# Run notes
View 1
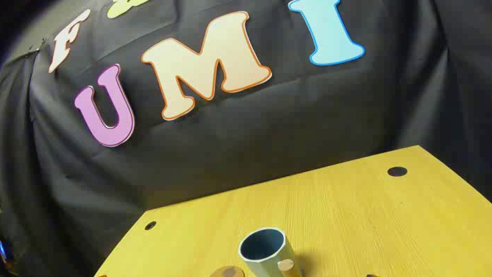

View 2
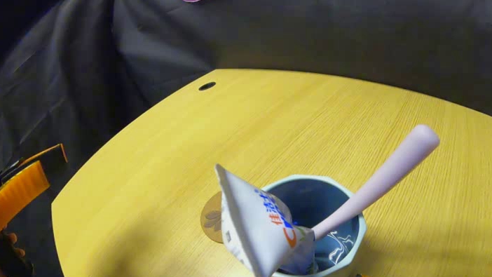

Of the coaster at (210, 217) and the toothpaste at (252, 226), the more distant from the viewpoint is the coaster.
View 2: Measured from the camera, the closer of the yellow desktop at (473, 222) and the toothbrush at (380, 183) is the toothbrush.
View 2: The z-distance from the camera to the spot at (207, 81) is 69.5 cm.
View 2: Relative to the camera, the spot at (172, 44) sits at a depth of 69.9 cm.
